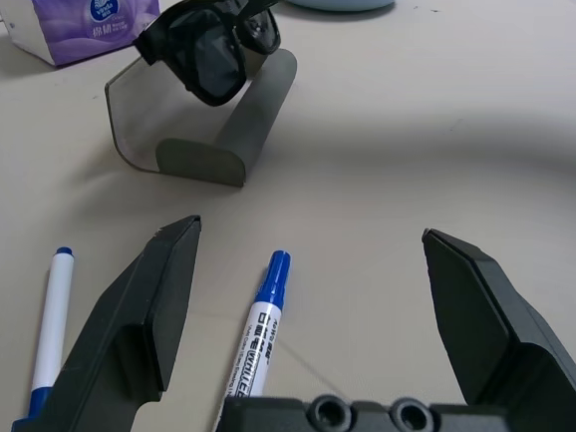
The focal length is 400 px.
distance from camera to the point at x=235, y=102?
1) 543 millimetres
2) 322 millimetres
2
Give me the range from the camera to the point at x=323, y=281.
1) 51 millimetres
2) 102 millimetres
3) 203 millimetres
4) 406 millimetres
3
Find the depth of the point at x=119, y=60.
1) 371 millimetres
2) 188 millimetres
1
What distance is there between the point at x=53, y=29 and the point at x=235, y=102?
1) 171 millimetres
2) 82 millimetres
1
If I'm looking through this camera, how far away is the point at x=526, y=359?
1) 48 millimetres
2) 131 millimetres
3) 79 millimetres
3
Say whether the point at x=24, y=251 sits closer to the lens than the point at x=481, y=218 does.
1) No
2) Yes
2
